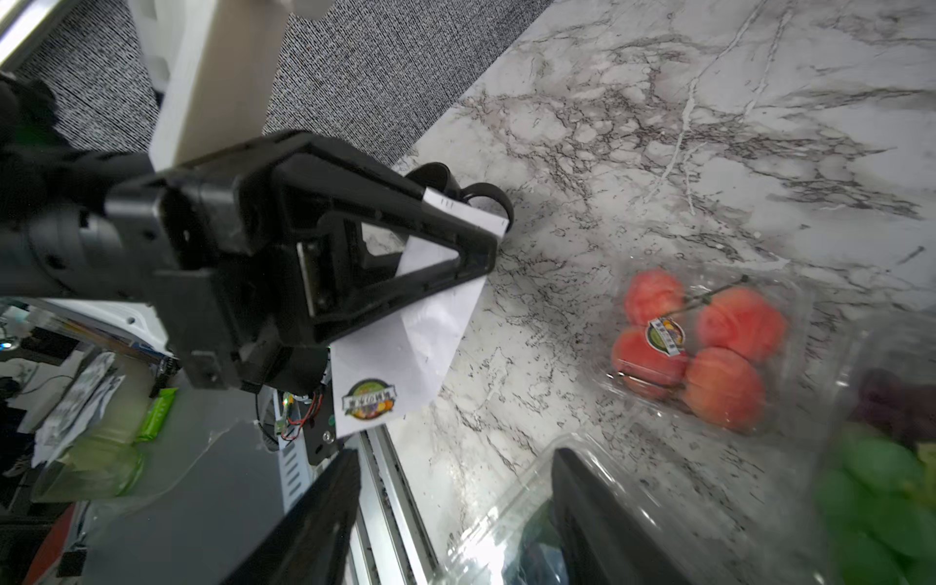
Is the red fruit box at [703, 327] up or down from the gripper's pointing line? down
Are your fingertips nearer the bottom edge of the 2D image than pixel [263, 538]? nope
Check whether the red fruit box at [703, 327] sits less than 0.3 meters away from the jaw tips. yep
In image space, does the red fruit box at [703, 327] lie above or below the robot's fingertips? above
